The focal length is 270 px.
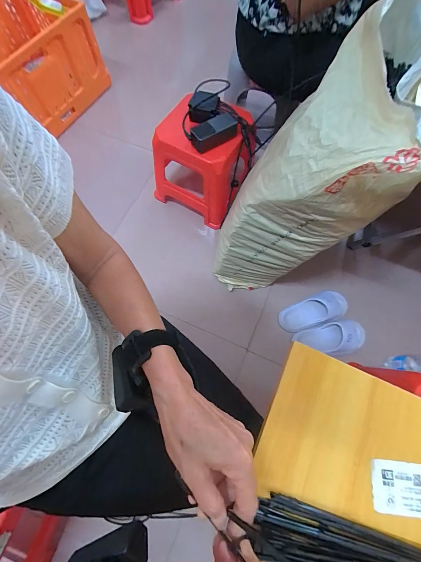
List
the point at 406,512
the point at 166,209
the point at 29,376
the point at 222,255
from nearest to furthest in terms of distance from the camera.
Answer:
the point at 29,376
the point at 406,512
the point at 222,255
the point at 166,209

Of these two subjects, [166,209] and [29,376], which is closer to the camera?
[29,376]

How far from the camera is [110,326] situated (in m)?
0.37

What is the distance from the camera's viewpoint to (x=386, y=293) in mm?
891

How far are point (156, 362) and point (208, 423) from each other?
0.07 m

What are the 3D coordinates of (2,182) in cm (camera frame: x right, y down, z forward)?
(-13.4, -6.3, 17.1)

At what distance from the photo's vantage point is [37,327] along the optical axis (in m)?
0.24

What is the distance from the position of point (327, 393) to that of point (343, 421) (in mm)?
34

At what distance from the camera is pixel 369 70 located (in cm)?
42.4

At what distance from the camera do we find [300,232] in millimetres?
574

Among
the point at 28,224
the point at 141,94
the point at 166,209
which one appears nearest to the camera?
the point at 28,224

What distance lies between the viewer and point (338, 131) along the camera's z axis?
0.42 metres

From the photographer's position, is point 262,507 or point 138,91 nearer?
point 262,507

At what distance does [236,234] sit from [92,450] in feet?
1.73

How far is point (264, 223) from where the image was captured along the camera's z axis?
23.75 inches

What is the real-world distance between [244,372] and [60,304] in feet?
2.17

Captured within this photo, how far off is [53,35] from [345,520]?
133.6 cm

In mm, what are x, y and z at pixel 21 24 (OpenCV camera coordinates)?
(-683, -924, 962)

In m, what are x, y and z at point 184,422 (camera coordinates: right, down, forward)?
(-0.022, 0.121, 0.227)

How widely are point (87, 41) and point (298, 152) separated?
95.9 centimetres

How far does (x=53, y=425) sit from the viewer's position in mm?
306

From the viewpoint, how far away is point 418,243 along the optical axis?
99.4 centimetres

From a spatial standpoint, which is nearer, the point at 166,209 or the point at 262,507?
the point at 262,507
